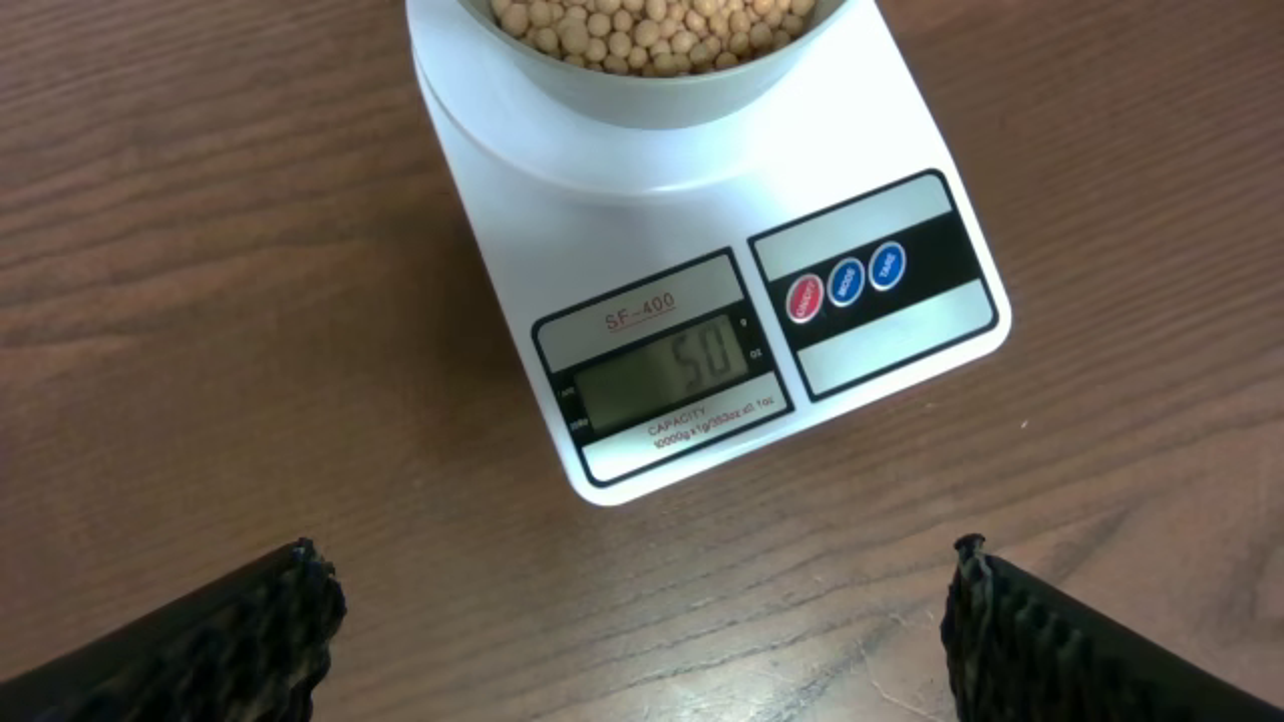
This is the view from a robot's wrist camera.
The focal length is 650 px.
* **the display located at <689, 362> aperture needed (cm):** 1.9
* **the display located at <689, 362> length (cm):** 5.1
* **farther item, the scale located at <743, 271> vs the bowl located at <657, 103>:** scale
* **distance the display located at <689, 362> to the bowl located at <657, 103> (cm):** 7.6
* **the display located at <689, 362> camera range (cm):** 20.4
